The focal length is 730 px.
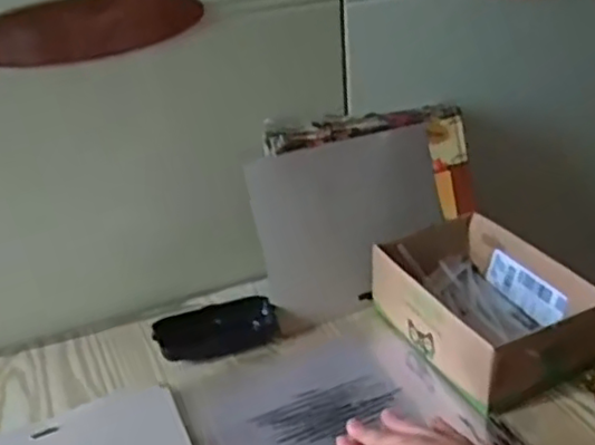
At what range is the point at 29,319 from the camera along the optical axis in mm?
719

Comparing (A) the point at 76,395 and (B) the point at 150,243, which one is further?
(B) the point at 150,243

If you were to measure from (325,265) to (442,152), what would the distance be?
170mm

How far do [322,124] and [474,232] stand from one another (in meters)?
0.19

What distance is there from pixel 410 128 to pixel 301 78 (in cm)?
12.3

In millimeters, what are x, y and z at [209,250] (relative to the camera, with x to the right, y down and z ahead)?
(-93, 30, 773)

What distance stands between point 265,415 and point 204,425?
49 mm

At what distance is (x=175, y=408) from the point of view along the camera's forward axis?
0.60 m

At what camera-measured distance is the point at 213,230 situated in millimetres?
773

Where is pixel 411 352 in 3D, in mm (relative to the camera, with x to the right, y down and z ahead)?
(106, 121, 660)

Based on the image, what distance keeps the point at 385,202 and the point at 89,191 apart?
298 mm

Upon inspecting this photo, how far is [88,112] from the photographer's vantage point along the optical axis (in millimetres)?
738

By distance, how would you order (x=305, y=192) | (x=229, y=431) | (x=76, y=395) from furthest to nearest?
(x=305, y=192), (x=76, y=395), (x=229, y=431)

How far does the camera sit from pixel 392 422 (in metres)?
0.56

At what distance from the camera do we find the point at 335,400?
0.59 m

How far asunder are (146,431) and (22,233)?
0.26 metres

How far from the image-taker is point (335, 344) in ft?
2.14

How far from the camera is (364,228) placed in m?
0.72

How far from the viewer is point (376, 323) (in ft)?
2.32

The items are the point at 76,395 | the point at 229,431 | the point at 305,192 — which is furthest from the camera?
the point at 305,192

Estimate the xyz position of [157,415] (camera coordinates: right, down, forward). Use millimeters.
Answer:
(-114, 158, 592)

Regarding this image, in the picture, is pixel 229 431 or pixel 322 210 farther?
pixel 322 210

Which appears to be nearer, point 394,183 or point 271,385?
point 271,385
